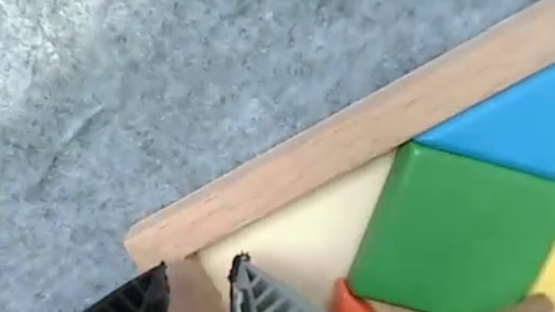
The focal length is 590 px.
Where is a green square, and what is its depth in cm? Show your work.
Location: (464, 229)
Edge pixels: (373, 215), (542, 261)
Size in pixels = sqrt((542 - 373)^2 + (261 - 215)^2) = 175 px
Actual size ≈ 3.5 cm
Depth = focal length * actual size / size in pixels = 590 * 3.5 / 175 = 11.8 cm
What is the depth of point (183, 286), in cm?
13.1
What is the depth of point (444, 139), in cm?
11.5
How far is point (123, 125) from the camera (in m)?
0.127
